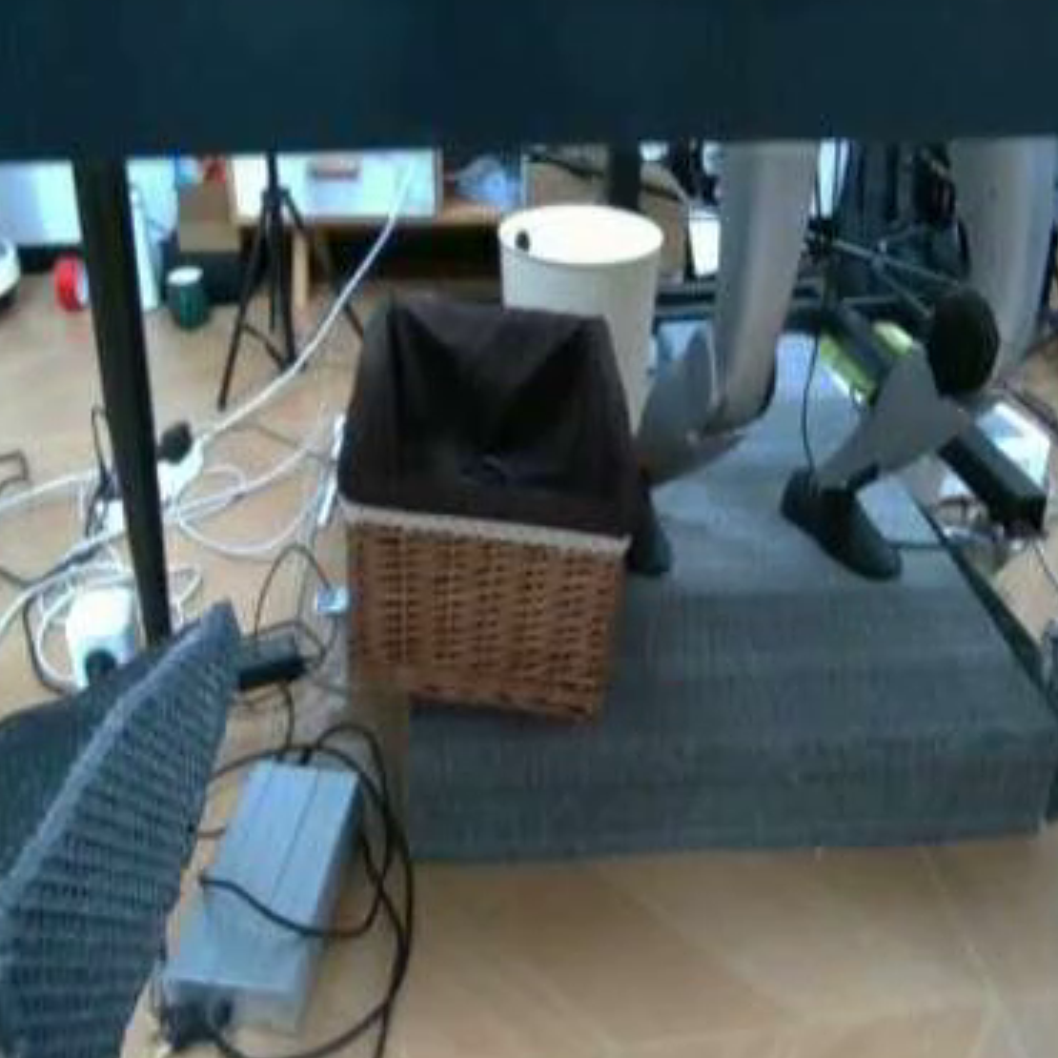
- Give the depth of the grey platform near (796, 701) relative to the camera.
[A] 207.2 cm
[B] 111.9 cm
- [B]
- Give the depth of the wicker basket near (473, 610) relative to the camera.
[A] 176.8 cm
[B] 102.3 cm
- [B]
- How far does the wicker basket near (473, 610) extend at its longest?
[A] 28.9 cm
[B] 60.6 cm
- [A]
